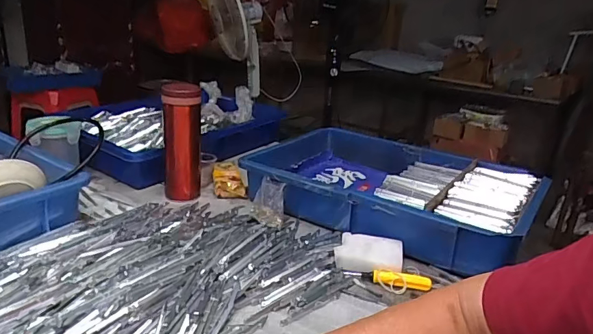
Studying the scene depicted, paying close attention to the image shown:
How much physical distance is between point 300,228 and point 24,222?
35.7cm

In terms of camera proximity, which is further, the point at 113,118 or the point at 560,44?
the point at 560,44

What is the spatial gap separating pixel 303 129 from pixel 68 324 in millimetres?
2497

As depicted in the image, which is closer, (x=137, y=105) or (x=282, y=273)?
(x=282, y=273)

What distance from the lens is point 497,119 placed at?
1570 mm

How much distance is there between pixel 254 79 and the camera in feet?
6.798

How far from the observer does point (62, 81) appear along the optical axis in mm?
1919

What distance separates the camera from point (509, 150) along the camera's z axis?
162.4 cm

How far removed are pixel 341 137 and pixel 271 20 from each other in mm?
1307

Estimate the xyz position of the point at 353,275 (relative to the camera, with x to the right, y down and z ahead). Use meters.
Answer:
(0.069, 0.132, 0.536)

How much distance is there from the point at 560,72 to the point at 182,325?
5.716 ft

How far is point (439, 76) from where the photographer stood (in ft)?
5.808

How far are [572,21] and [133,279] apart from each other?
1.776m

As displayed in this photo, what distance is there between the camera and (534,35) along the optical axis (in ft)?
5.411

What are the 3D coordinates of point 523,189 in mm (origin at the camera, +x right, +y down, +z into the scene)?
(332, 34, 646)

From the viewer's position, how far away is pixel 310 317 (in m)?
0.470

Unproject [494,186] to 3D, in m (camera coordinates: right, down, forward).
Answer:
(0.290, 0.029, 0.648)

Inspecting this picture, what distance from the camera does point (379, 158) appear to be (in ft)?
2.815

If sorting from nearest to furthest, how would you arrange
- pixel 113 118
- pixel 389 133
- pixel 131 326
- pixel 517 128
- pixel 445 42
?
pixel 131 326
pixel 113 118
pixel 517 128
pixel 445 42
pixel 389 133

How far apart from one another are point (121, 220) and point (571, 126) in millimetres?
1637

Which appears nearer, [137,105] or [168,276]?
[168,276]

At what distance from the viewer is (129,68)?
250.4 centimetres

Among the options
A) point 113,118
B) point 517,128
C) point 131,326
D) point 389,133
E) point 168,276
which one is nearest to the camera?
point 131,326
